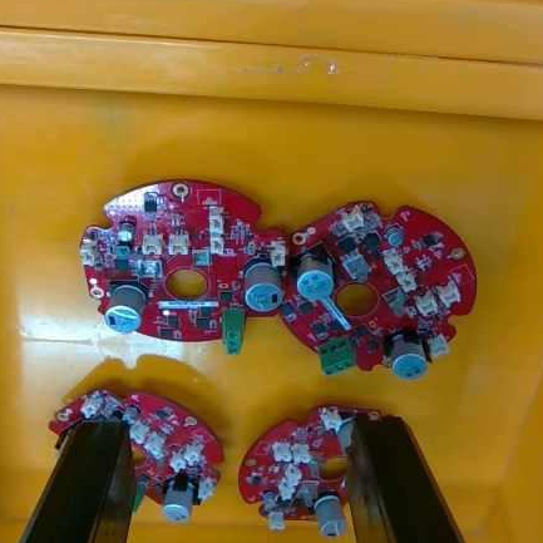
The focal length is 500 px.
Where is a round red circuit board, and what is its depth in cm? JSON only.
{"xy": [414, 268], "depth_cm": 22.2}
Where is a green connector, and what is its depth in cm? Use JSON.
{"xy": [339, 355], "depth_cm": 23.7}
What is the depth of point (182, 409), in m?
0.24
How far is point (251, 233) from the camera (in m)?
0.21
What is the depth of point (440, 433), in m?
0.27
